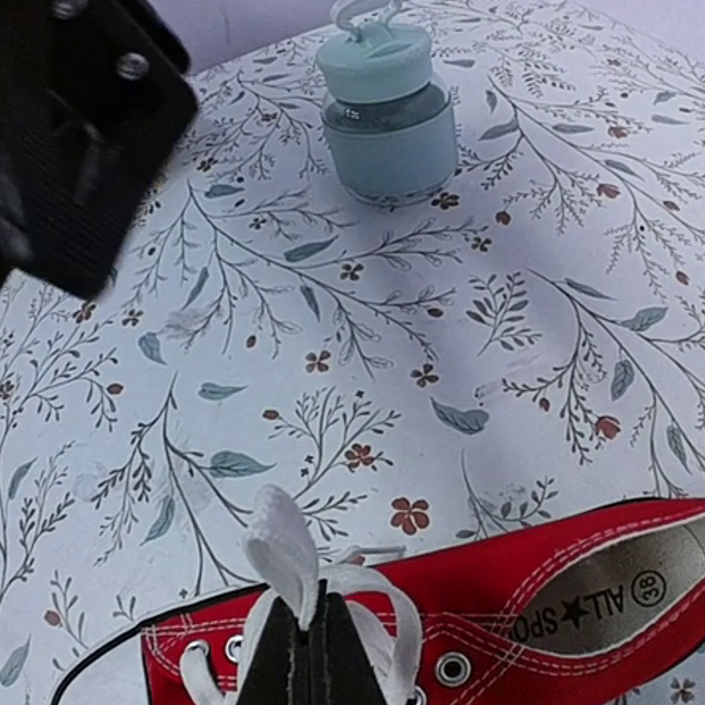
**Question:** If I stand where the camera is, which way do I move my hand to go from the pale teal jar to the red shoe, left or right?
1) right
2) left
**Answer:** 1

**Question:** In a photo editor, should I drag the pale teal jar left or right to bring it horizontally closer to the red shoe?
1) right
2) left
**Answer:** 1

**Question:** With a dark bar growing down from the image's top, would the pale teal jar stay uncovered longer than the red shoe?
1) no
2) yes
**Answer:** 1

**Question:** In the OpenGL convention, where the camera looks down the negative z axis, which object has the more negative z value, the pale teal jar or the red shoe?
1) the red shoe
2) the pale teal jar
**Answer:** 2

